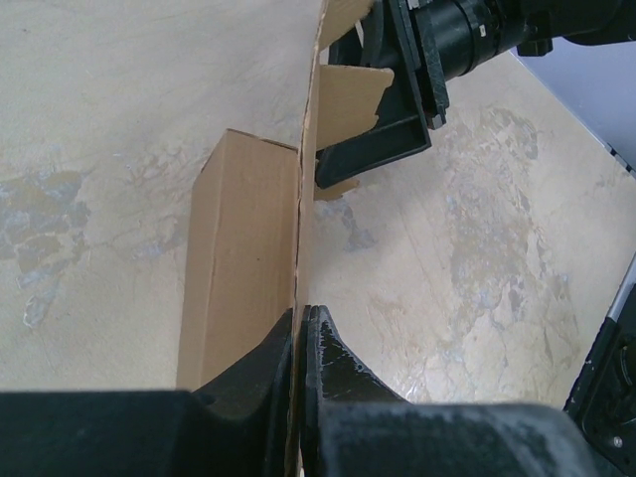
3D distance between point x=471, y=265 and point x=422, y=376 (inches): 5
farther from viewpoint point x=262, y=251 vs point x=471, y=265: point x=471, y=265
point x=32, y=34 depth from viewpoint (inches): 14
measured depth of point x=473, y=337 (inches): 15
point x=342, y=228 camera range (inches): 15
